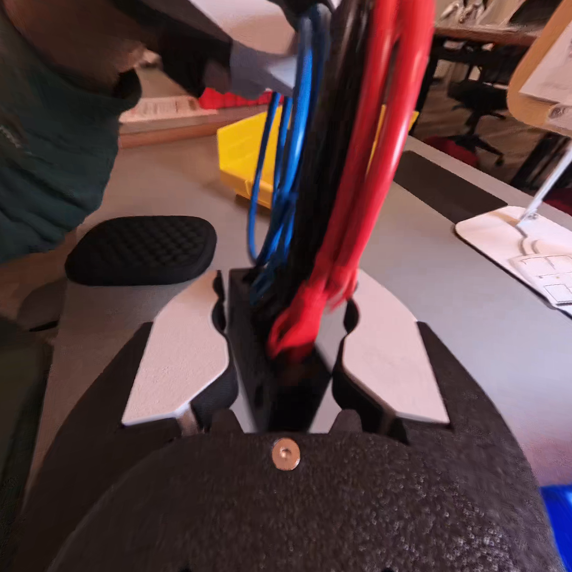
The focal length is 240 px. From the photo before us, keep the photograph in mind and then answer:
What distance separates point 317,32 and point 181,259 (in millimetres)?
270

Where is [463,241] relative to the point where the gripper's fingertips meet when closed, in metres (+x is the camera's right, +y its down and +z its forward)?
(0.267, -0.059, 0.216)

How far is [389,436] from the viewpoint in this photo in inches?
2.53

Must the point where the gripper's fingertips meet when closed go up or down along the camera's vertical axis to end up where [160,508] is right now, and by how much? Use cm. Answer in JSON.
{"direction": "down", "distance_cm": 4.8}

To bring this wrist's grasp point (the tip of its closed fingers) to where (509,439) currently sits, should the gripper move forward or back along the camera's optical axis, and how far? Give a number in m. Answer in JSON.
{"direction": "back", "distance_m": 0.089}

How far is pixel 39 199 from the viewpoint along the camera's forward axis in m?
0.232

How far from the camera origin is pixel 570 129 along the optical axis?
25.0 cm

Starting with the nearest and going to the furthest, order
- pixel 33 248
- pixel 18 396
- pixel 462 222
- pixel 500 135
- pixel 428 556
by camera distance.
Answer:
pixel 428 556 → pixel 18 396 → pixel 33 248 → pixel 462 222 → pixel 500 135

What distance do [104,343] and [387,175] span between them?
0.302 m

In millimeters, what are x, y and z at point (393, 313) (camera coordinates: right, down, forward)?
(42, 11, 94)

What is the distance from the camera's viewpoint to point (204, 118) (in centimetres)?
63.2

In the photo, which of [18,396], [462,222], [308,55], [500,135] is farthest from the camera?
[500,135]

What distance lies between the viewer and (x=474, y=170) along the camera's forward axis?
0.508m

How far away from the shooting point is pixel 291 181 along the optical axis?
3.41 inches

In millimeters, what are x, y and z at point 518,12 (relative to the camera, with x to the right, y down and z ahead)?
(1567, -1844, 1615)

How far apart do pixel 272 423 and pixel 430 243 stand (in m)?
0.362

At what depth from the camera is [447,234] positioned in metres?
0.371

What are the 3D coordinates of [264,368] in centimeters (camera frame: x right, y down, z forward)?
(-0.8, 3.2, 9.4)

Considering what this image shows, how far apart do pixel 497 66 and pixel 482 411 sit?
6.810 feet

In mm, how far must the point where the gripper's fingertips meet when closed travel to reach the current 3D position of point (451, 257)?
306

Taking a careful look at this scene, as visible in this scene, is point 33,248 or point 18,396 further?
point 33,248

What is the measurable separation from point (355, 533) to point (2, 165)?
336 mm

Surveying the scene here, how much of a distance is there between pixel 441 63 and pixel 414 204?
5.535m

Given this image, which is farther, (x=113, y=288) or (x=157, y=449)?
(x=113, y=288)

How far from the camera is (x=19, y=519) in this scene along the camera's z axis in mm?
167

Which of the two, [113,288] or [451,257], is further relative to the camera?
[451,257]

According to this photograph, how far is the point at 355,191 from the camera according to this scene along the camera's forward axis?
63mm
